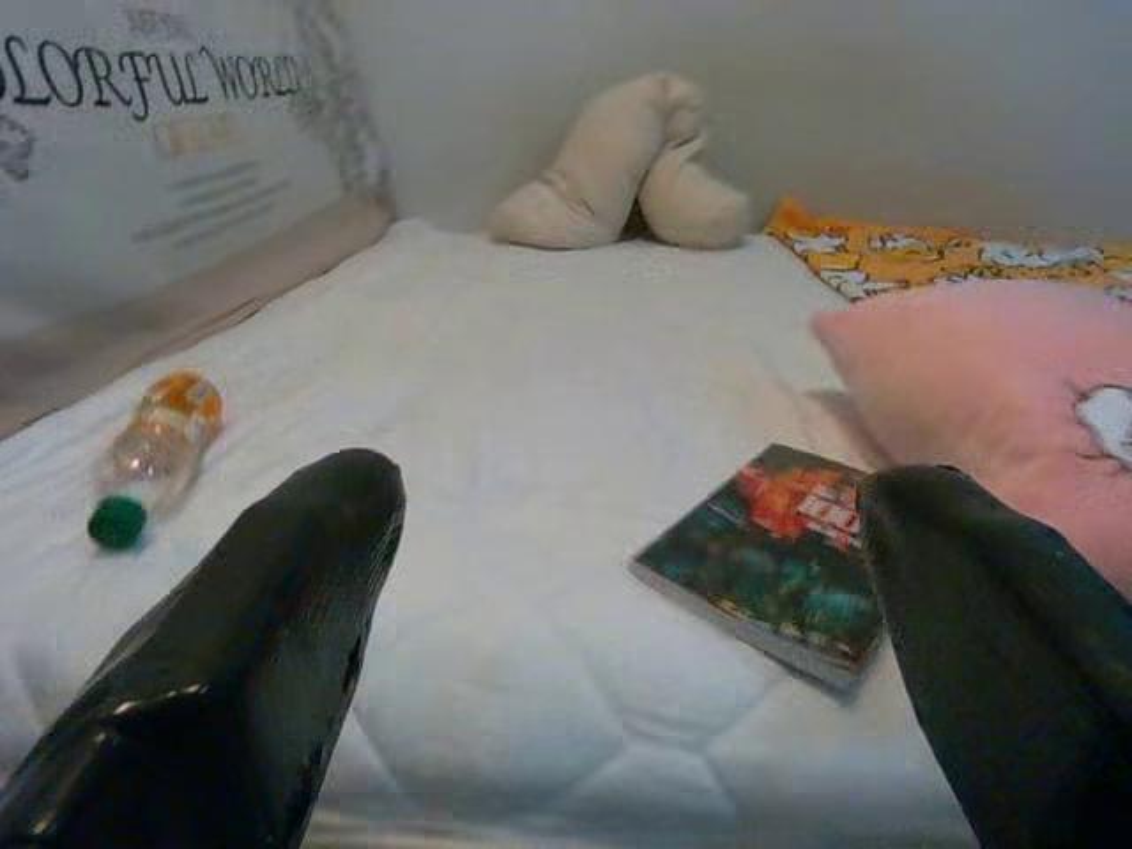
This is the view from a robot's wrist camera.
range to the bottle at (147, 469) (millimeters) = 482
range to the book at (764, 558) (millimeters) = 444
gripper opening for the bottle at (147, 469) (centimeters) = 5.6
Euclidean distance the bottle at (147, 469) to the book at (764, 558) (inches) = 16.1
